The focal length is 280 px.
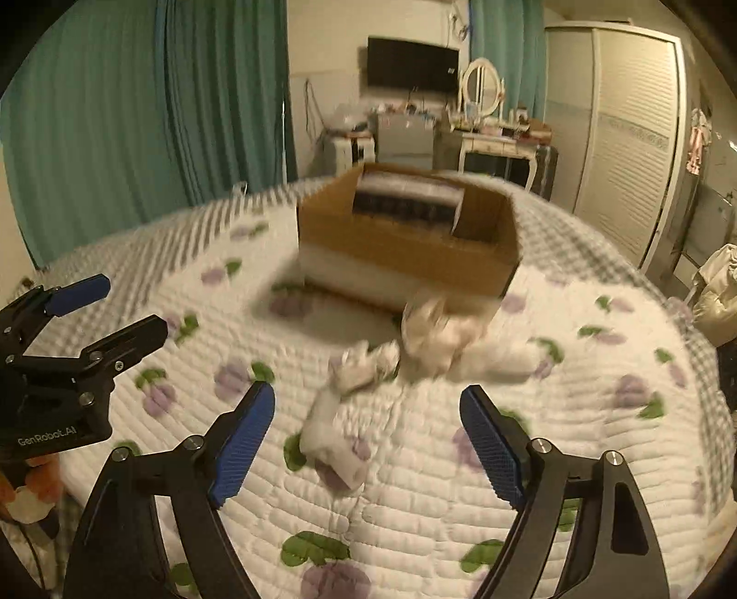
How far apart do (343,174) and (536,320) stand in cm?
30.1

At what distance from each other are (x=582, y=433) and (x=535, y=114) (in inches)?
113.39

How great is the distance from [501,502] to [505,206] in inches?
13.48

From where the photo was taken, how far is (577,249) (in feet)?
1.317

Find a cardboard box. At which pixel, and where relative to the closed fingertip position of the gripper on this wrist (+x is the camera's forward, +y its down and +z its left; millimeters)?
(406, 243), offset (107, -92, -31)

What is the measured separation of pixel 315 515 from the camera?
0.159 meters

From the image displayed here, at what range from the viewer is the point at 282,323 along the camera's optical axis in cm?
29.9

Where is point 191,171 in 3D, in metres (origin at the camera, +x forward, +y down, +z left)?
(1.651, -1.038, 1.324)

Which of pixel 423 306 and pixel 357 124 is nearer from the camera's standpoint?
pixel 423 306

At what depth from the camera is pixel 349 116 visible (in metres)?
1.535

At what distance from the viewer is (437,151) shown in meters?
1.853

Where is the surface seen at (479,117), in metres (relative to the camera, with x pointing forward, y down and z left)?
(1.771, -1.535, -0.892)

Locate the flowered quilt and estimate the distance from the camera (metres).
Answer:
(414, 497), 0.162 metres

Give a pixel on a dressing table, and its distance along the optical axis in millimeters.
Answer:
(498, 143), 1668 millimeters

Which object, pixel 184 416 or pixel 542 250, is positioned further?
pixel 542 250

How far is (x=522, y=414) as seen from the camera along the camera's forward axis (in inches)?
7.98

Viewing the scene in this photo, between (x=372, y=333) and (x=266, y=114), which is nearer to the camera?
(x=372, y=333)

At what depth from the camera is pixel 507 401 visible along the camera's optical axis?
0.215 meters

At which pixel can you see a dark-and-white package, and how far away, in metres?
(406, 197), 0.286 metres

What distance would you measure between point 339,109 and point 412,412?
6.626 feet

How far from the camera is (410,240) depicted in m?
0.233
